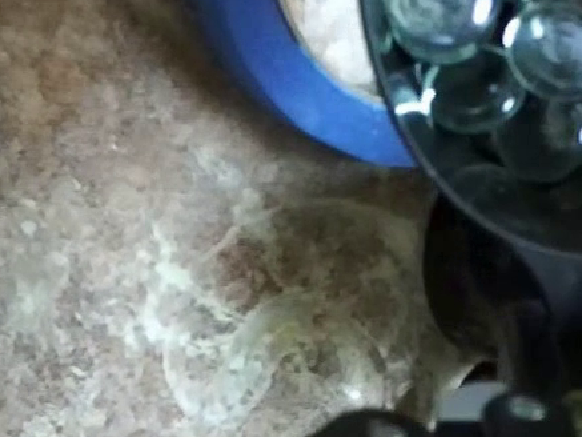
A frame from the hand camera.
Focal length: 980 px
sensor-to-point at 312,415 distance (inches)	11.2
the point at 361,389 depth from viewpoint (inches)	11.4
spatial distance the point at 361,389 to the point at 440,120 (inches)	5.4
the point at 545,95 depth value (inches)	6.6
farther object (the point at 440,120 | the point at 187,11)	point at 187,11
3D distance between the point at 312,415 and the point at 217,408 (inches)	1.1
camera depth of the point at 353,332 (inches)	11.2
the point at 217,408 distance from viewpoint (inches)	10.8
